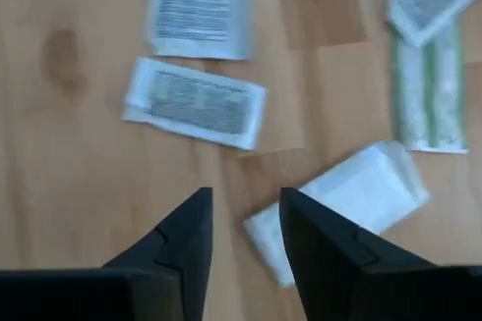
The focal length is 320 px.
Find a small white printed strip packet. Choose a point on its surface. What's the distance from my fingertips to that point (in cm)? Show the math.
Where the fingertips would meet: pixel (251, 197), depth ≈ 10.9 cm
Small white printed strip packet: pixel (202, 105), depth ≈ 15.4 cm
Forward = object depth - fingertip depth = 15.4 - 10.9 = 4.5 cm
Right of the fingertips ≈ -1.9 cm
Down from the fingertips ≈ -3.7 cm
Total distance = √(forward² + right² + down²) = √(4.5² + (-1.9)² + (-3.7)²) = 6.1 cm
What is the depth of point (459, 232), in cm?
16.7
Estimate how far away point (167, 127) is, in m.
0.152
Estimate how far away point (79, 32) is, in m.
0.150
